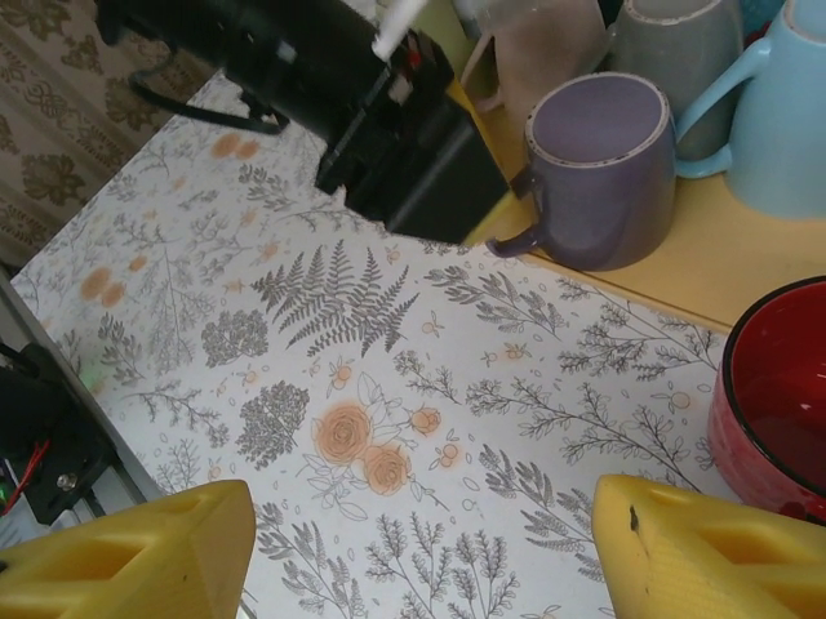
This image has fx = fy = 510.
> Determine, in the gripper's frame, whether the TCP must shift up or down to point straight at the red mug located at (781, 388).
Down
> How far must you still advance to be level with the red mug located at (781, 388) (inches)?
5.3 inches
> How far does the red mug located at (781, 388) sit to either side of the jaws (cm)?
Right 17.9 centimeters
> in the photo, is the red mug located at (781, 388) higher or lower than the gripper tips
Higher
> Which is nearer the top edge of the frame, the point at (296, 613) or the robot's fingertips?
The robot's fingertips
